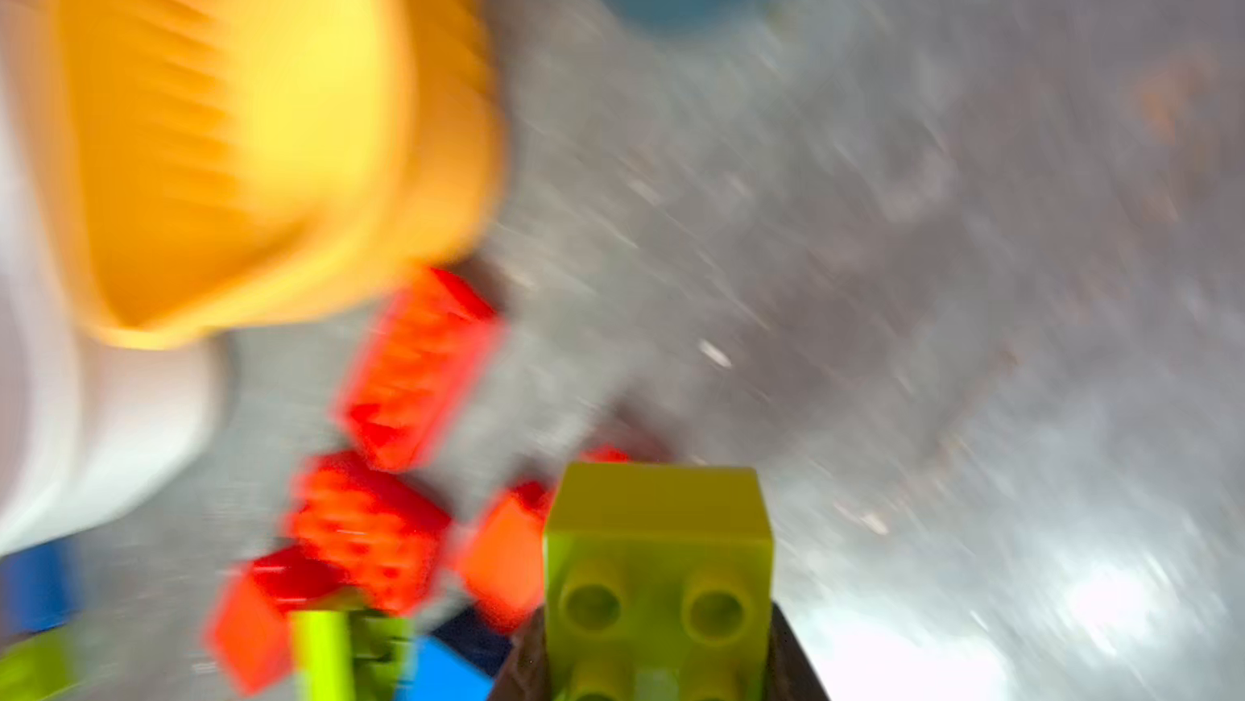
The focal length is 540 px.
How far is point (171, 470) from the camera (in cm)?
25.8
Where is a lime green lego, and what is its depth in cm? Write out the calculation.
Pixel: (655, 534)
Opposite edges: (547, 645), (767, 645)
Size in the image = 767 - 547 = 220 px
True size: about 3.1 cm
Distance = focal length * true size / size in the image = 540 * 3.1 / 220 = 7.6 cm
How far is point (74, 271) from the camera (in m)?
0.193
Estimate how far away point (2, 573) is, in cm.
30.6
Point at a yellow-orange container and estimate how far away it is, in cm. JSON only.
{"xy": [263, 125], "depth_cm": 25.1}
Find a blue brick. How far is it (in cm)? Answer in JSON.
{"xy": [38, 574], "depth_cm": 29.6}
